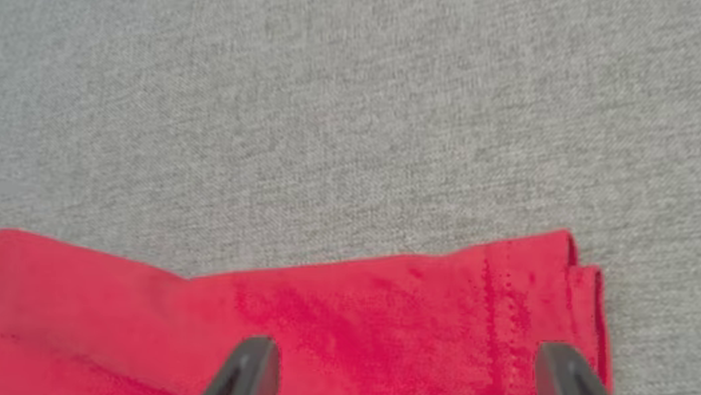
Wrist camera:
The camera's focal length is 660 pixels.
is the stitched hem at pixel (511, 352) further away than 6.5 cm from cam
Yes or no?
Yes.
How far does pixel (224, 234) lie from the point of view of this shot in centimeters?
~18.5 cm.
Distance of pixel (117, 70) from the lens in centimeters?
~23.7 cm.
